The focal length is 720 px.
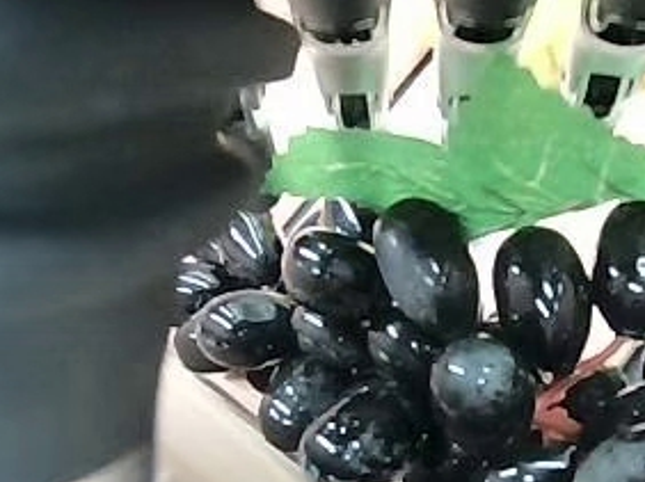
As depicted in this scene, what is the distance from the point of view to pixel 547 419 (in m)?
0.12

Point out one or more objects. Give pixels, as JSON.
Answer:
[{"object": "green leaf", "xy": [513, 158]}]

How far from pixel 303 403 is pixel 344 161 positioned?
4.9 centimetres

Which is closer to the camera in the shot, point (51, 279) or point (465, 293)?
point (51, 279)

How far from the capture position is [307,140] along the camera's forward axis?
13.1 centimetres

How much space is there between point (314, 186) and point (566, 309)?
49 mm

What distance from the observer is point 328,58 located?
12.5cm

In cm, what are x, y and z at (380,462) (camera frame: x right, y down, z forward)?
(1.0, 4.0, 12.5)

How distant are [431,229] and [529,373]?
3.0 centimetres

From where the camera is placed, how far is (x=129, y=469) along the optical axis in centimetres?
6.5

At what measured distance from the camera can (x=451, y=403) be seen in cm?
11.2

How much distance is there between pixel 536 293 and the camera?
0.12m

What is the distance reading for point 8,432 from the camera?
0.06 metres

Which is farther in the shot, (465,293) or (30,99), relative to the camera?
(465,293)

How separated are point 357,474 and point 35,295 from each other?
0.09m

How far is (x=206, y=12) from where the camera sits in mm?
56

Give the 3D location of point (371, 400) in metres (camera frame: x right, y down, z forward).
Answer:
(0.009, 0.030, 0.131)
